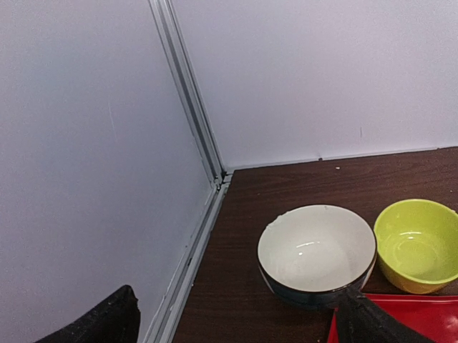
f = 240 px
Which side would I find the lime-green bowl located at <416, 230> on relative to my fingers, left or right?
right

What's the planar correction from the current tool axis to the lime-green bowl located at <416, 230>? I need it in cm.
right: 21.5, then down: 6.4

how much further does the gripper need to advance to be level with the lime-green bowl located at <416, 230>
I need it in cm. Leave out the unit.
12.2

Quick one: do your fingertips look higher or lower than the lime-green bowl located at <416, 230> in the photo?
lower

